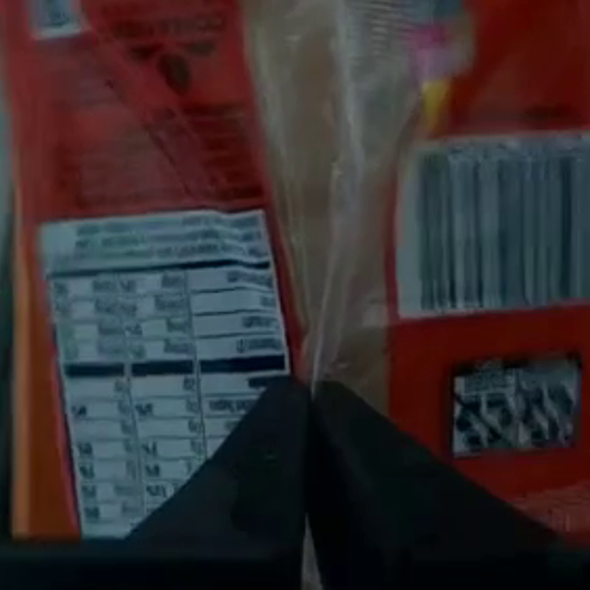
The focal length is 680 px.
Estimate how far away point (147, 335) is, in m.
0.138
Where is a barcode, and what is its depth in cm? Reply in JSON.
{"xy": [505, 222], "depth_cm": 14.0}
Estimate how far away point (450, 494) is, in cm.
6.7
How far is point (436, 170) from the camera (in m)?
0.139
